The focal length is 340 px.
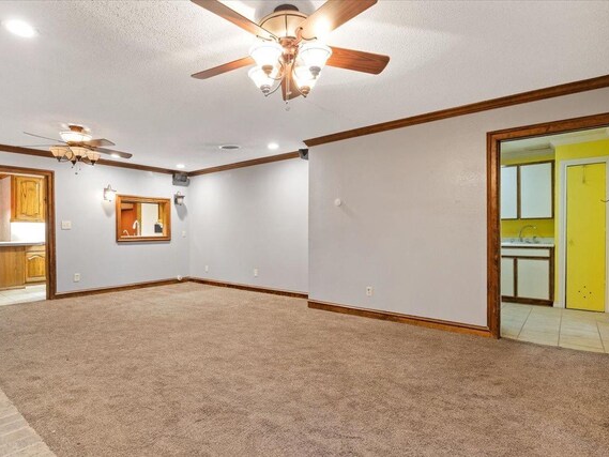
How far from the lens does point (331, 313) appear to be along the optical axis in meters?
4.89

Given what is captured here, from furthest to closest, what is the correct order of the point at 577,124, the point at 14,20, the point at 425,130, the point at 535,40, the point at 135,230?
1. the point at 135,230
2. the point at 425,130
3. the point at 577,124
4. the point at 535,40
5. the point at 14,20

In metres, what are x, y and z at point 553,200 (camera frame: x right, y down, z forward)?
(4.04, -0.45, 5.80)

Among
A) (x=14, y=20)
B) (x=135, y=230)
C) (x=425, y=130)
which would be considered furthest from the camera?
(x=135, y=230)

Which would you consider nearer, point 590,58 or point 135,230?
point 590,58

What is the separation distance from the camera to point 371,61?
2113 mm

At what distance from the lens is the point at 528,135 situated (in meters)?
3.58

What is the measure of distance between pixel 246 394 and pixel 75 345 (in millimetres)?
2156

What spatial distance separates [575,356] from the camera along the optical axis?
10.6 ft

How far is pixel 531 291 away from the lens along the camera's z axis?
5633mm

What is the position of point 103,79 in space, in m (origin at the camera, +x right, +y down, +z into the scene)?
(-1.76, -1.30, 2.93)

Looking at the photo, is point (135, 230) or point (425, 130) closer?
point (425, 130)

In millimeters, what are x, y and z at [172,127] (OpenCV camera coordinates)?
(-1717, -1308, 4406)

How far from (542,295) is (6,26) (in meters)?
6.96

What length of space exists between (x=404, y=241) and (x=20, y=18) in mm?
4026

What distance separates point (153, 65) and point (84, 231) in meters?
4.54

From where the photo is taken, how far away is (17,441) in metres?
1.85

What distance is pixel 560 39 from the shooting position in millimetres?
2486

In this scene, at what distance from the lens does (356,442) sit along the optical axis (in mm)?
1904

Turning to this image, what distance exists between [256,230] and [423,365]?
13.7 feet

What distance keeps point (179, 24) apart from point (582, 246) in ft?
19.4

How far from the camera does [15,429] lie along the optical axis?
1.95 metres

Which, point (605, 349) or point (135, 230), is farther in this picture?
point (135, 230)
